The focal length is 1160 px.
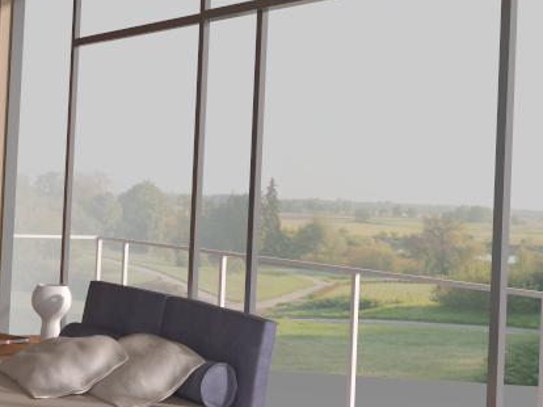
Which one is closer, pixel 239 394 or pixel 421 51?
pixel 239 394

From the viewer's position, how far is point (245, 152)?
82.6 feet

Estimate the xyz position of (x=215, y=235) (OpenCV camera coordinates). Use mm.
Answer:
(-1212, 691, 25259)

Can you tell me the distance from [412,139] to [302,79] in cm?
269

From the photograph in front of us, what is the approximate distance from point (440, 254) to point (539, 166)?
2784mm

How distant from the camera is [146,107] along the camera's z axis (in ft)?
83.2

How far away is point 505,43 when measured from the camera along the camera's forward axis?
14.2 ft

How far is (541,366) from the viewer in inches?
204

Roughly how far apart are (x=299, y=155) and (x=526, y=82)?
5.03 m

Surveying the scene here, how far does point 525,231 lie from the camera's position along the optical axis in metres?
24.7

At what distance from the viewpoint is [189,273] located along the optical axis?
20.3 ft

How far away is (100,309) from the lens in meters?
6.06

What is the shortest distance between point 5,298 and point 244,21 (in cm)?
1748

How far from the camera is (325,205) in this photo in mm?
25051

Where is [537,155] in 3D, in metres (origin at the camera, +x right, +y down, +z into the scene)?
(5.58, -1.02, 24.65)

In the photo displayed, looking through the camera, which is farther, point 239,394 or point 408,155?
point 408,155

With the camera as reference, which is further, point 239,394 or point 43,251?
point 43,251

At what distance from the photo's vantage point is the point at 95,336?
524 cm

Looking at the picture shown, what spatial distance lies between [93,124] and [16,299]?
13.9 ft

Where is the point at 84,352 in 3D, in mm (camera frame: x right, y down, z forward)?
(-819, 651, 5101)

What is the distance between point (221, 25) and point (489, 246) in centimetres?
744
